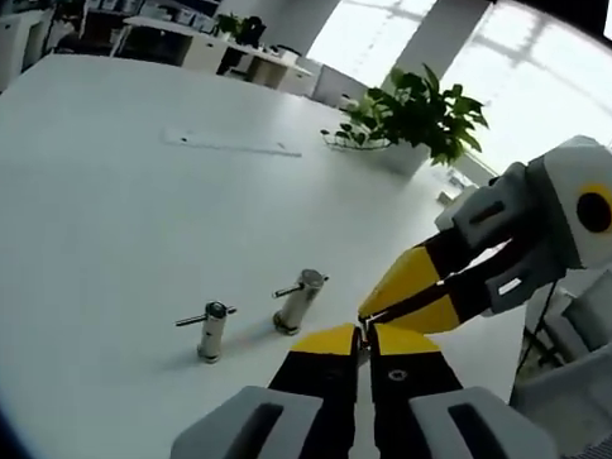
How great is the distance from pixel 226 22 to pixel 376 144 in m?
2.963

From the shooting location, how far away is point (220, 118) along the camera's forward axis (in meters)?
0.540

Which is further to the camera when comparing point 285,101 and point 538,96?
point 538,96

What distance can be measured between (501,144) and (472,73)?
80.0 centimetres

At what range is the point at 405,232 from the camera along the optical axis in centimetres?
48.8

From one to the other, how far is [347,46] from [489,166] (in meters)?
2.661

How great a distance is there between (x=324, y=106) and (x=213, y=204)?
1.083 m

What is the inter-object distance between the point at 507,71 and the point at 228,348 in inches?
111.88

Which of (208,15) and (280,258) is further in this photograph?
(208,15)

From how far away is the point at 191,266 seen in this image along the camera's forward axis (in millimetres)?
236

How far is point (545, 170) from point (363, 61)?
143.56 inches

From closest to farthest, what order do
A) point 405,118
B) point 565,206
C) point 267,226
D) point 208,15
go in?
point 565,206, point 267,226, point 405,118, point 208,15

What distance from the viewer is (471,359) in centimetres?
26.6

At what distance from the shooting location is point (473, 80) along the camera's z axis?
6.278 ft

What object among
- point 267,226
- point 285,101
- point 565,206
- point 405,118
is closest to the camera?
point 565,206

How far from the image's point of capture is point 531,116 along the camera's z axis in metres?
1.550

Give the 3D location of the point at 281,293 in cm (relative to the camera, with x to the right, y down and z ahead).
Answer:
(-1.8, 4.5, 18.2)

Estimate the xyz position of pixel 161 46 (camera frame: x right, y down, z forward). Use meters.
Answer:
(-2.249, -2.472, 2.749)

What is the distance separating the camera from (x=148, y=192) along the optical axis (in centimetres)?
27.7

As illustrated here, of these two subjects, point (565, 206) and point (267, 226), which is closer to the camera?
point (565, 206)

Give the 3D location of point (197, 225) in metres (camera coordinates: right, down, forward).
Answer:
(-0.120, -0.002, 0.279)

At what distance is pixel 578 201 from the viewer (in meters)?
0.078

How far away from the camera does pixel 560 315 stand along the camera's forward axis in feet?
3.863
